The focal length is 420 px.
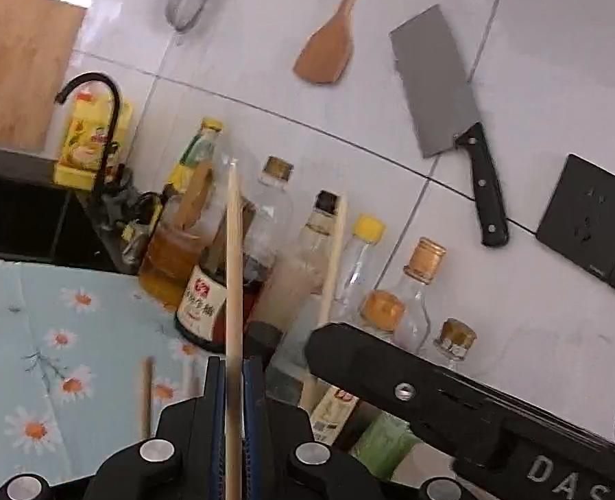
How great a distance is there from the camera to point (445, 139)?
434mm

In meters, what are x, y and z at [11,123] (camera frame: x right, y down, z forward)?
(-0.658, -0.302, 0.759)

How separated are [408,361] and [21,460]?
12.05 inches

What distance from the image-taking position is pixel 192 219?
22.80 inches

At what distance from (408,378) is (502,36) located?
440mm

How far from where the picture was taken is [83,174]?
878 millimetres

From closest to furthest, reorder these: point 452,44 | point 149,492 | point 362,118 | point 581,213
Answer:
point 149,492 < point 581,213 < point 452,44 < point 362,118

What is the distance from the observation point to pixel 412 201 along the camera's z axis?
468 millimetres

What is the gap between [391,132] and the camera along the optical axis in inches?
19.51

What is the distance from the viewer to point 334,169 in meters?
0.55

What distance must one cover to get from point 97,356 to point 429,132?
0.45 meters

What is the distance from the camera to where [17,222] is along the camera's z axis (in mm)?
802

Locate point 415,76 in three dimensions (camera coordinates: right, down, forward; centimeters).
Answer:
(13.4, -20.4, 46.5)

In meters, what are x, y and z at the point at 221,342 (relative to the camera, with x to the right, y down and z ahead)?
(-0.111, 0.121, 0.538)

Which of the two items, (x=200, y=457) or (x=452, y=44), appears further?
(x=452, y=44)

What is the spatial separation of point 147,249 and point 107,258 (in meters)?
0.08

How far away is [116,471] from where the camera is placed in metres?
0.07

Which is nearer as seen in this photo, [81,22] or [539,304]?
[539,304]

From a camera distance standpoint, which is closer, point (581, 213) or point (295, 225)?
point (581, 213)

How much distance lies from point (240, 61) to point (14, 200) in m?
0.59

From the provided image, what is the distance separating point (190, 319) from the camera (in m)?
0.53

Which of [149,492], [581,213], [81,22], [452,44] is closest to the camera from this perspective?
[149,492]

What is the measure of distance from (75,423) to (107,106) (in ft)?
2.57
